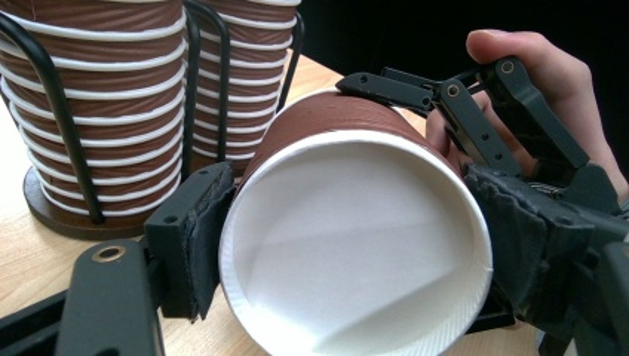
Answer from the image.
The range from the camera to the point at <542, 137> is 5.1 inches.
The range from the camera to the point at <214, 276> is 3.4 inches.
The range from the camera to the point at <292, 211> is 3.1 inches.
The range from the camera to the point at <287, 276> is 3.3 inches.
